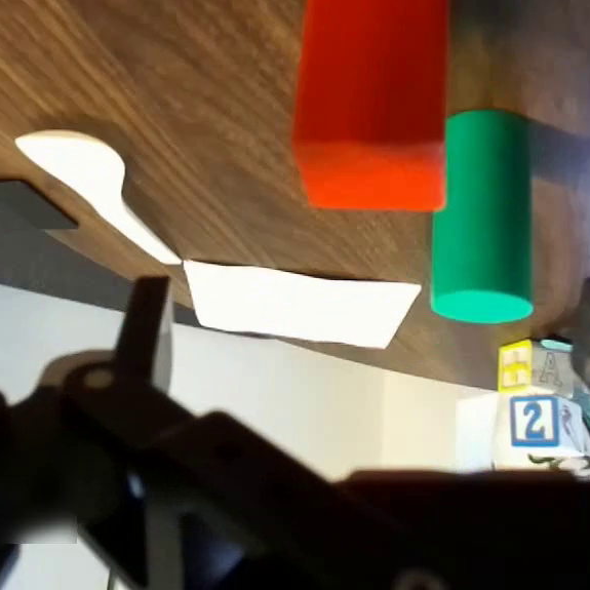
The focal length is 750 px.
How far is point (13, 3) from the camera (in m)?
0.22
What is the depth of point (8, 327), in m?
1.54
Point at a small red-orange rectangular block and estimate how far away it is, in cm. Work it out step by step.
Position in the image: (369, 111)
Edge pixels: (300, 56), (445, 59)
Apparent span = √((445 − 300)² + (59 − 56)²) = 145 px
Real span ≈ 2.9 cm
Depth = focal length × real span / apparent span = 750 × 2.9 / 145 = 15.0 cm
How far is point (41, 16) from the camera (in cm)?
22.1
